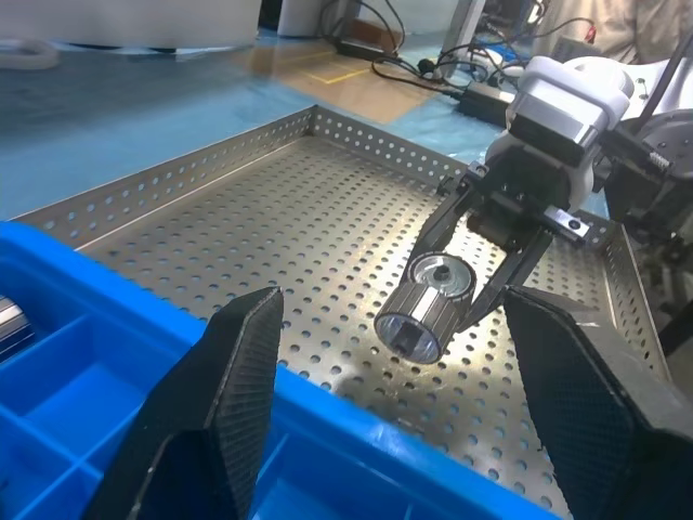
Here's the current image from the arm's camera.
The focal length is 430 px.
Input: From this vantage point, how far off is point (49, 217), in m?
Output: About 0.254 meters
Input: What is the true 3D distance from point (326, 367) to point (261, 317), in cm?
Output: About 17.8 centimeters
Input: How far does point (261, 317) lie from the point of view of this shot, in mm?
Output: About 86 millimeters
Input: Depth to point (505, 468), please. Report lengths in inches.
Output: About 9.0 inches
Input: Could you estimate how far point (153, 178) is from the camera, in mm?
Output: About 326 millimeters
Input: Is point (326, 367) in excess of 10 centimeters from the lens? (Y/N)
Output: Y
